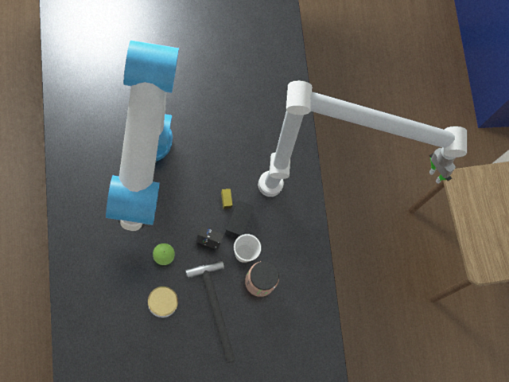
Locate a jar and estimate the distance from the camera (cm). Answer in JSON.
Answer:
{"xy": [262, 278], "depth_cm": 243.1}

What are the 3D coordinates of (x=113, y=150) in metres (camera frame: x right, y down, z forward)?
(-0.425, -0.121, 2.587)

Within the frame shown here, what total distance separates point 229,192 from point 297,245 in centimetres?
25.8

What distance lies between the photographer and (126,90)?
2649mm

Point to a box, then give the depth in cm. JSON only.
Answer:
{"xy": [209, 238], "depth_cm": 245.7}

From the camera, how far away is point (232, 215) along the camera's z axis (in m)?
2.52

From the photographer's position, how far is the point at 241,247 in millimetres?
2550

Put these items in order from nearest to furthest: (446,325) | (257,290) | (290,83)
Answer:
(290,83)
(257,290)
(446,325)

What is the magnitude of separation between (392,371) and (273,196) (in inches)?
45.30

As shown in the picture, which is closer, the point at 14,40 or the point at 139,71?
the point at 139,71

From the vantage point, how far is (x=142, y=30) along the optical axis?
8.905 feet

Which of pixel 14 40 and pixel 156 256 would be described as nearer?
pixel 156 256

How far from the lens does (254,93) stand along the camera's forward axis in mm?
2704

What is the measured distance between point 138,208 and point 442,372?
1826 millimetres

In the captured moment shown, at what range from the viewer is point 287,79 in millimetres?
2733

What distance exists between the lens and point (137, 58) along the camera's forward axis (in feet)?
6.48

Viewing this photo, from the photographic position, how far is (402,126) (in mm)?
2067

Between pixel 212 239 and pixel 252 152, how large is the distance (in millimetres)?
339

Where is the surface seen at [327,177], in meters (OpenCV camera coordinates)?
(0.304, -0.058, 3.587)
